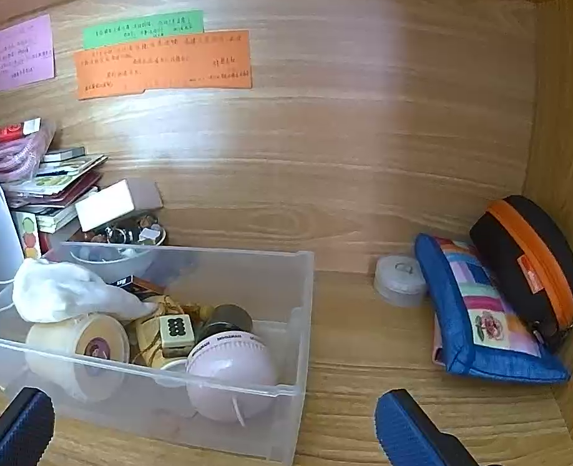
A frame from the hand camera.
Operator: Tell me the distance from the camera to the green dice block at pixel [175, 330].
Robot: Roughly 27.4 cm.
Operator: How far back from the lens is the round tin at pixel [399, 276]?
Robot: Close to 40.4 cm.
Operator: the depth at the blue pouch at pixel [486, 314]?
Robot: Roughly 28.3 cm.
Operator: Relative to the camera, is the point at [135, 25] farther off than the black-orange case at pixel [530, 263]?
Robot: Yes.
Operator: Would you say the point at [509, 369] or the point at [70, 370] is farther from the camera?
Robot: The point at [509, 369], I'd say.
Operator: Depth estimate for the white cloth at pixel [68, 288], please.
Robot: About 25.0 cm from the camera.
